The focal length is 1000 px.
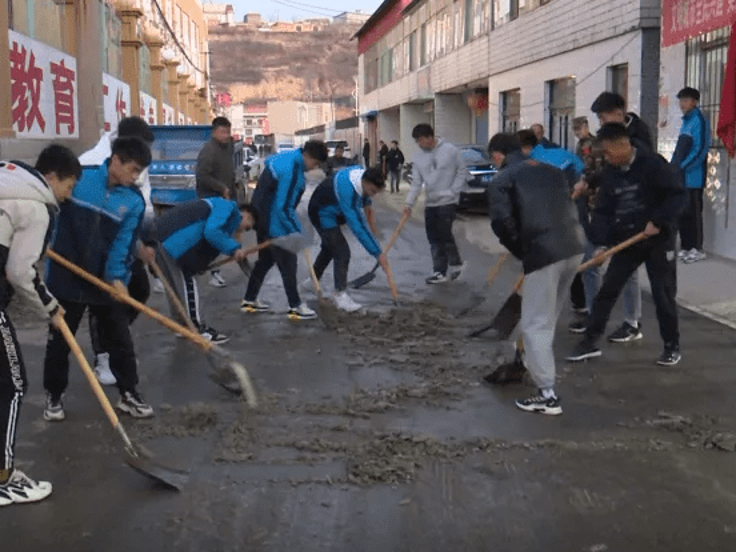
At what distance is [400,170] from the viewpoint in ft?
111

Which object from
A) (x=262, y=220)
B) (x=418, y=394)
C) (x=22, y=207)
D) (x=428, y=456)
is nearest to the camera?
(x=22, y=207)

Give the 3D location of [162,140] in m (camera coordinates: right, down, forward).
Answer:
(-3.42, -2.25, 16.48)

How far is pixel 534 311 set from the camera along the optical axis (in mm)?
5963

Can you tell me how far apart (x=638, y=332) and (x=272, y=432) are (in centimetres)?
364

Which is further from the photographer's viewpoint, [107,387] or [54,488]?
[107,387]

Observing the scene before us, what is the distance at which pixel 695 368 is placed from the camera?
23.2 ft

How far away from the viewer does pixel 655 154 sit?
7.29 meters

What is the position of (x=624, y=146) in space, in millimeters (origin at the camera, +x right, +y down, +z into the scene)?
(1777, -902, 7057)

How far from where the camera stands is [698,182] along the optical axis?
11.9 meters

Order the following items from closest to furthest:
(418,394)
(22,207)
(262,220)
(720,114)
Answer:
(22,207) < (418,394) < (262,220) < (720,114)

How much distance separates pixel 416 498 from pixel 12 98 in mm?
10525

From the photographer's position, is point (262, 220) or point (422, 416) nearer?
point (422, 416)

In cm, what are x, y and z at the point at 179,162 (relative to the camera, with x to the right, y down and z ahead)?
(-303, -183, 1594)

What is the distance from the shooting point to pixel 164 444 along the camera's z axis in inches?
211

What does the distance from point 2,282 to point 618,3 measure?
15.1m

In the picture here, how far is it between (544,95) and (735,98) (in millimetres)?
11251

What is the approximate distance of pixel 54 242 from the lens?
5.70 meters

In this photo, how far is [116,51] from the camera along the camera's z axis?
25.0m

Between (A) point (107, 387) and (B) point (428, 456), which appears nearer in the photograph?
(B) point (428, 456)

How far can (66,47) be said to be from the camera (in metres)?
18.1

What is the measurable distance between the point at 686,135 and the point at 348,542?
8.82 metres

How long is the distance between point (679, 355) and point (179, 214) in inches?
151
